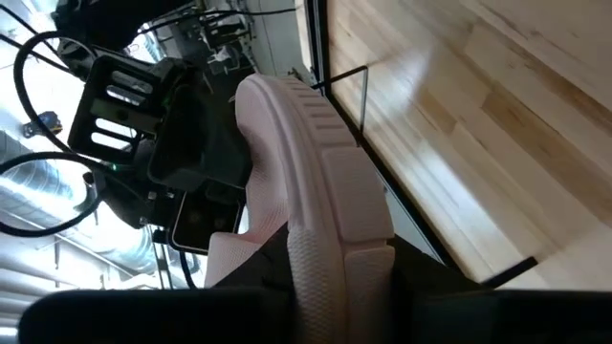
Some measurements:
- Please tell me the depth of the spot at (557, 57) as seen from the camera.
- 250mm
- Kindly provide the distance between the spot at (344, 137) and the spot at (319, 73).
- 740mm
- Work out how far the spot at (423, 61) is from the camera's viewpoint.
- 414mm
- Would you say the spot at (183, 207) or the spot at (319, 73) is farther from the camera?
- The spot at (319, 73)
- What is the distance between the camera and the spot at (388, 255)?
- 72mm
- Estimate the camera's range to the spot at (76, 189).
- 2916mm
